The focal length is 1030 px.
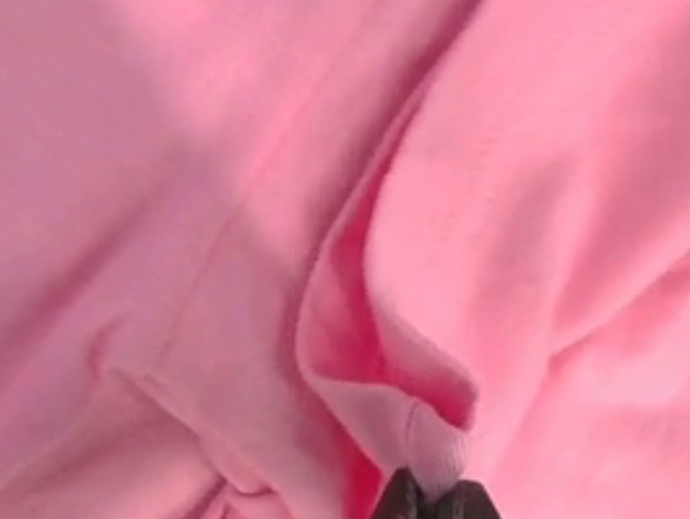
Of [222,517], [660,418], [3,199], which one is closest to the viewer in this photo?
[3,199]

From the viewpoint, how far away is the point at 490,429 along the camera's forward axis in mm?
182

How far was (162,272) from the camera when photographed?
157mm

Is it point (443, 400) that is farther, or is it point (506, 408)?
point (506, 408)

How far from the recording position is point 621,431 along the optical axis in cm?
20.1

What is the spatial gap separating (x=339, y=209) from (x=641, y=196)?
53 mm

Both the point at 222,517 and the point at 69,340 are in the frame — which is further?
the point at 222,517

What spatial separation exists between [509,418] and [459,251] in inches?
1.37

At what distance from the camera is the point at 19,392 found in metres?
0.153

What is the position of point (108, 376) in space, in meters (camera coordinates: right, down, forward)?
(-0.035, 0.018, 0.156)

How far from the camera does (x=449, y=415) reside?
15.6 cm

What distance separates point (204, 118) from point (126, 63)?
0.013 metres

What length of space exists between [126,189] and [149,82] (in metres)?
0.016

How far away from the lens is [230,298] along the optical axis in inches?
6.38

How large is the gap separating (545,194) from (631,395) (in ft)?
0.164

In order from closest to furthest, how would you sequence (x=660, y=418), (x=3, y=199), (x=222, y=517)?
(x=3, y=199) < (x=222, y=517) < (x=660, y=418)

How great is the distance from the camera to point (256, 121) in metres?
0.157

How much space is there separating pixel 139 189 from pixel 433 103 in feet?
0.151

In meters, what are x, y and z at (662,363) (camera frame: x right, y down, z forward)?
(0.062, 0.020, 0.195)

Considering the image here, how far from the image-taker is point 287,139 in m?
0.159

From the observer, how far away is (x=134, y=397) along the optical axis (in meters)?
0.161

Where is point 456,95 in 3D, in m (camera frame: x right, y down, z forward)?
(0.018, -0.025, 0.161)
